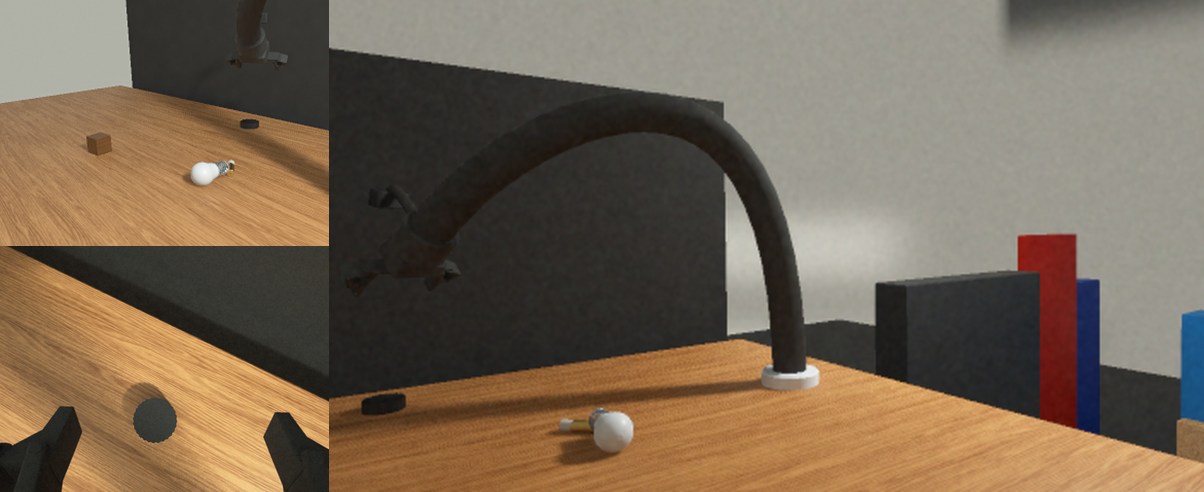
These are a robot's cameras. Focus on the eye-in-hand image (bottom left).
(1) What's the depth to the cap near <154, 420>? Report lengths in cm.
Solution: 25.1 cm
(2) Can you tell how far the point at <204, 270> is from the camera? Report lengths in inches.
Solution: 10.8 in
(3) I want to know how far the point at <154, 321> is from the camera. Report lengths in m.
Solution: 0.290 m
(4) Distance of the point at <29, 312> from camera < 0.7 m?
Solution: Yes
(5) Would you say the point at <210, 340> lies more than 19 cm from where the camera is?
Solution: Yes
